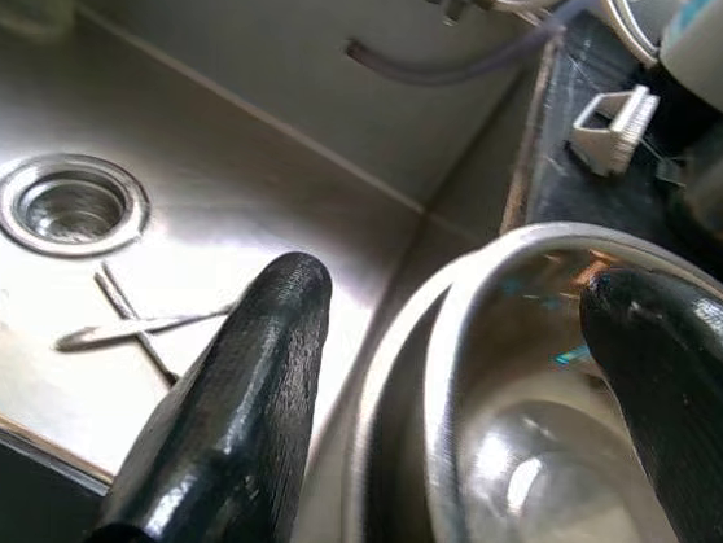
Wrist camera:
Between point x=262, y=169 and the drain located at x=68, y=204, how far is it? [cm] It comes to 17.5cm.
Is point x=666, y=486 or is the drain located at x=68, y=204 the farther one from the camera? The drain located at x=68, y=204 sits farther back.
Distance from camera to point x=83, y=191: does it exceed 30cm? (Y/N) Y
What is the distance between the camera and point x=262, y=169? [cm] Looks like 52.7cm.
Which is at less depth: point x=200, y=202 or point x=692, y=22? Point x=692, y=22 is nearer the lens.
